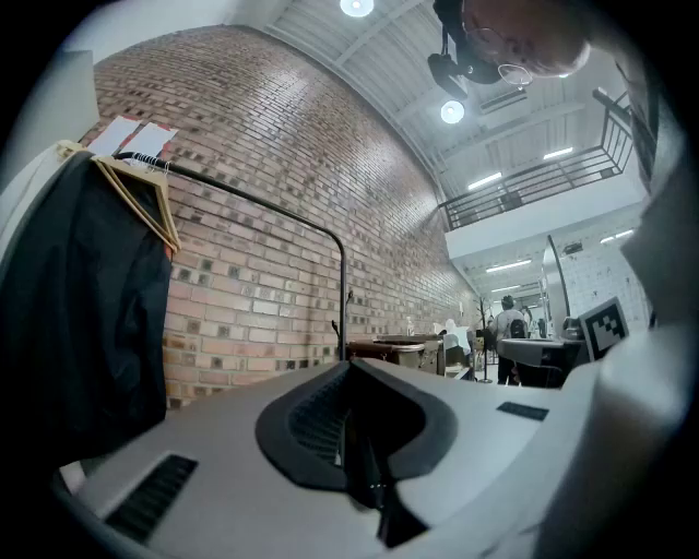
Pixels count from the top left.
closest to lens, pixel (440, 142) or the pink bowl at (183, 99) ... No pink bowl visible.
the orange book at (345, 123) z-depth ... Orange book not visible.
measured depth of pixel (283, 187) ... 0.84 m.
